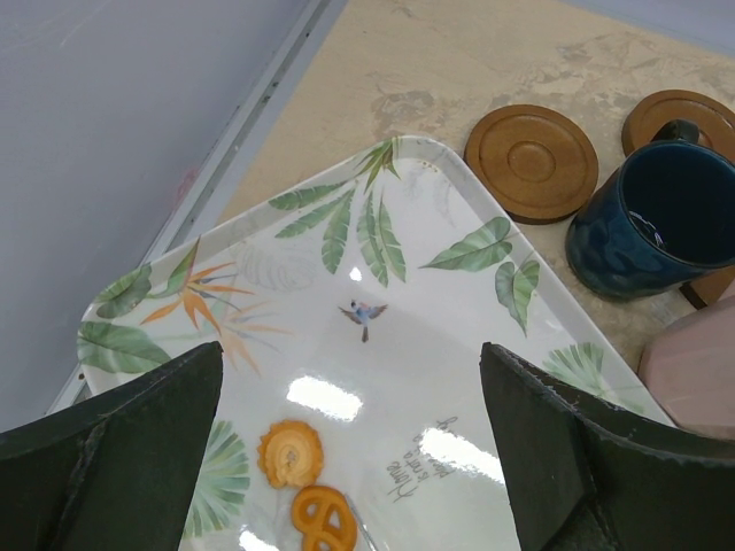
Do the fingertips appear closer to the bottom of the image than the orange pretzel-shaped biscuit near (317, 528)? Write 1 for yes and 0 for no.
0

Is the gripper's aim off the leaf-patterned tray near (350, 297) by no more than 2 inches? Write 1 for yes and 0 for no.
0

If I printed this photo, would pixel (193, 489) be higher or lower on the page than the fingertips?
lower

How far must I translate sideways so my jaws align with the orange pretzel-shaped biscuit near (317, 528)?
left: 2.6 centimeters

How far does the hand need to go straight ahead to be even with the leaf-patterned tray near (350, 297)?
12.4 centimeters

